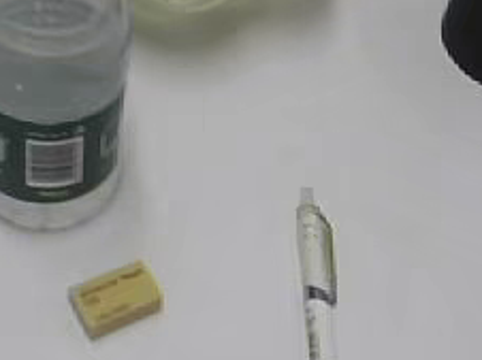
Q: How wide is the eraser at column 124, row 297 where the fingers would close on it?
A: roughly 3.3 centimeters
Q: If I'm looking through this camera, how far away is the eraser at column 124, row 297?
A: Close to 42.5 centimeters.
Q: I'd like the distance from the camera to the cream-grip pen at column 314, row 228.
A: It's 47.0 centimeters away.
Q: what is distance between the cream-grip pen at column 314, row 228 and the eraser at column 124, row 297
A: It comes to 9.0 centimeters.
